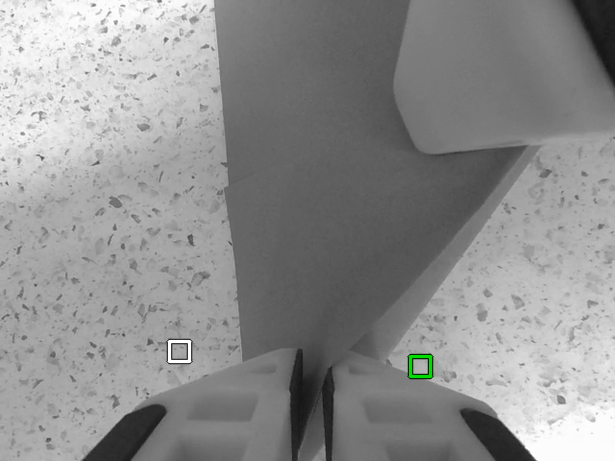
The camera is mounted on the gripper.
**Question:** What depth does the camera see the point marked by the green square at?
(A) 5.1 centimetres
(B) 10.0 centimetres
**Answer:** B

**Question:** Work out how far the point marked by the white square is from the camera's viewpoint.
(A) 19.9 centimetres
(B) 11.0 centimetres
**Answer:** B

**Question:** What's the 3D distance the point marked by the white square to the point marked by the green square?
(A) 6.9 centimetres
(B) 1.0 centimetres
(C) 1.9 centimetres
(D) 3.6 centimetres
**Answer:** A

